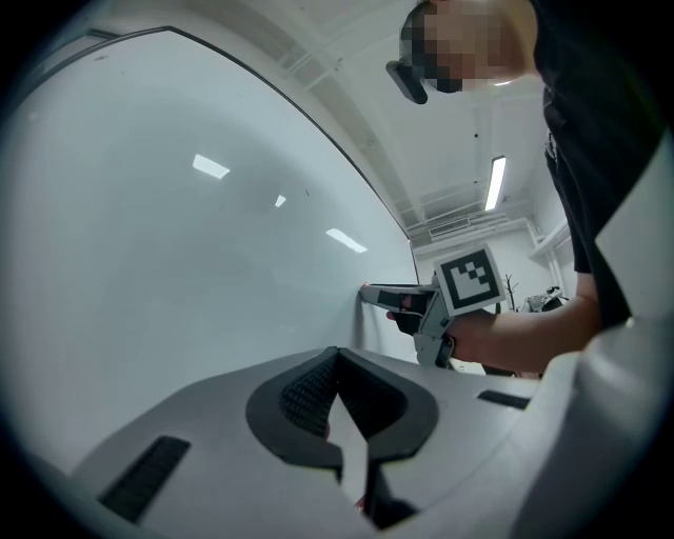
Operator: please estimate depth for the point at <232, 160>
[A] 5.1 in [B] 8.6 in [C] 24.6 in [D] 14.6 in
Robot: [A]
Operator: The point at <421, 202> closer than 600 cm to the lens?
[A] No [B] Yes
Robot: [B]
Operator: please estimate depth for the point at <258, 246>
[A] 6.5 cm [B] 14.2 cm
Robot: [B]
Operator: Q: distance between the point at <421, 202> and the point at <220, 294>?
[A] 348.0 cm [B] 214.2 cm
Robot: [A]
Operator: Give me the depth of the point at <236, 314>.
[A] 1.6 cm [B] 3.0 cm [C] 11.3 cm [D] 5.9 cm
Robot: [C]
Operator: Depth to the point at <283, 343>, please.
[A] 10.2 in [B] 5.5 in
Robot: [B]
